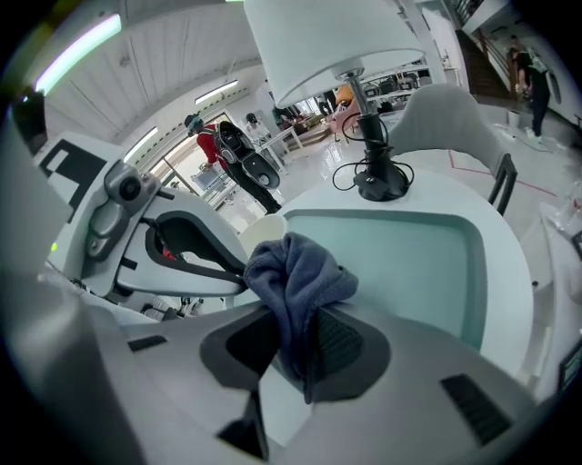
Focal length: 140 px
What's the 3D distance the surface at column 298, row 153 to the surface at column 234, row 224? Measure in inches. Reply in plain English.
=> The actual distance between the surface at column 298, row 153 and the surface at column 234, row 224 is close to 94.3 inches.
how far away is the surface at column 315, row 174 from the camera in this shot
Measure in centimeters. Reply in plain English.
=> From the lens, the surface at column 315, row 174 is about 206.4 centimeters away.
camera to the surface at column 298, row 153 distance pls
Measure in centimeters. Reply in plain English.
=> From the viewpoint of this photo, the surface at column 298, row 153 is 326.6 centimeters away.
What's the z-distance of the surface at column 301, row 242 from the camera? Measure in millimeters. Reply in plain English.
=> From where the picture was taken, the surface at column 301, row 242 is about 104 millimeters away.
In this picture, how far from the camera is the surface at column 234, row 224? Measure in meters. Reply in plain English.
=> The z-distance from the camera to the surface at column 234, row 224 is 2.365 meters.
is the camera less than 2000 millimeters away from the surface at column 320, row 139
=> No
